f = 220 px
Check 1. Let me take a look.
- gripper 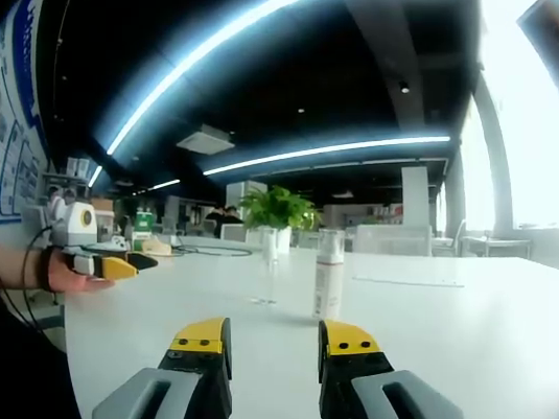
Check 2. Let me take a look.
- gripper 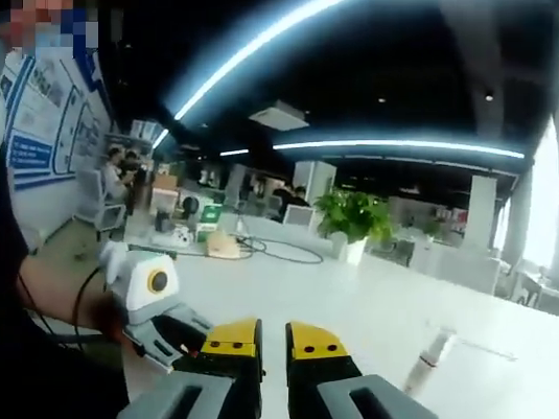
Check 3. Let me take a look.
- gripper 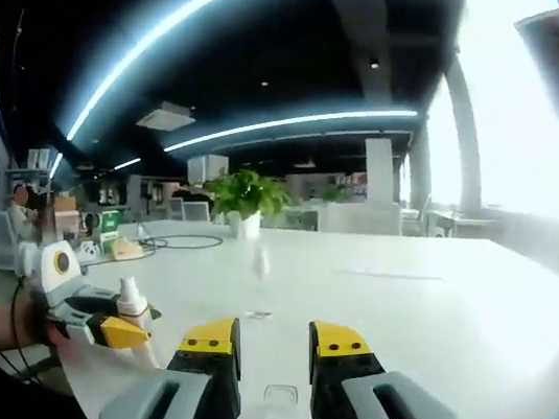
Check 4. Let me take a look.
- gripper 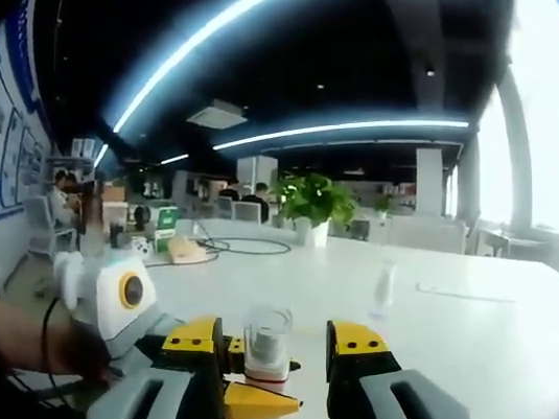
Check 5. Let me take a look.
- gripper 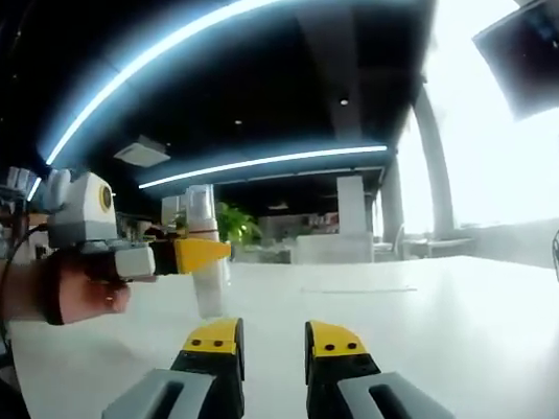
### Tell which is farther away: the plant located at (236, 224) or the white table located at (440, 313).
The plant.

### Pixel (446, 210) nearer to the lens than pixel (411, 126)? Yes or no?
Yes.

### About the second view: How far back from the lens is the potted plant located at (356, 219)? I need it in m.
Around 0.83 m.

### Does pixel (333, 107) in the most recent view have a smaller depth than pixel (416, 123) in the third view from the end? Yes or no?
Yes.

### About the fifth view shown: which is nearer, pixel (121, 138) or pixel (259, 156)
Pixel (121, 138).

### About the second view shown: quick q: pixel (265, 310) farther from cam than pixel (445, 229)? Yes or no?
No.

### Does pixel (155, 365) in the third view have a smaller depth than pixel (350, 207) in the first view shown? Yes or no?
Yes.

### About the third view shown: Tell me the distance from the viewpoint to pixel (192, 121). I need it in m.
Around 3.69 m.

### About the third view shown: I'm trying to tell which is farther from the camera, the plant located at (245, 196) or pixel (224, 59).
Pixel (224, 59).

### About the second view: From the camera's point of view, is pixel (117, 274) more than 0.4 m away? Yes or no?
No.

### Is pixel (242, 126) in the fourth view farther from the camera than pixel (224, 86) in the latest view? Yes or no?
Yes.

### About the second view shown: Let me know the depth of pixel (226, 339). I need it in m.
Around 0.08 m.

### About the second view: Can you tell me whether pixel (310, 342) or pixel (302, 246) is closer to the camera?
Pixel (310, 342).

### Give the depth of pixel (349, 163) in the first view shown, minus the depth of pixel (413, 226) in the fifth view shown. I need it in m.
1.64 m.

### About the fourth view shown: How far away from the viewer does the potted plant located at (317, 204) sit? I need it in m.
Around 0.87 m.

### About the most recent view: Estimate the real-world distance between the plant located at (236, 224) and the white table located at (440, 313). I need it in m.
Around 0.84 m.

